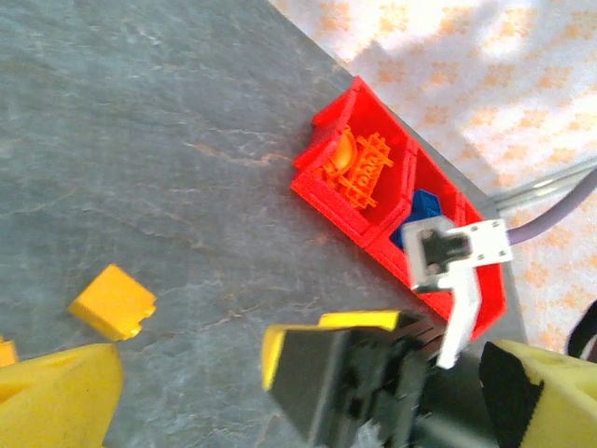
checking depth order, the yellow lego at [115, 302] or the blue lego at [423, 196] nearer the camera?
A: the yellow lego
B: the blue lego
A
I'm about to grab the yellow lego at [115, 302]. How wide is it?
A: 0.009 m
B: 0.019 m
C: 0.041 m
C
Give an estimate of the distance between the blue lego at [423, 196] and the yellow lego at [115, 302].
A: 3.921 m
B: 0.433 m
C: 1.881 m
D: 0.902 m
B
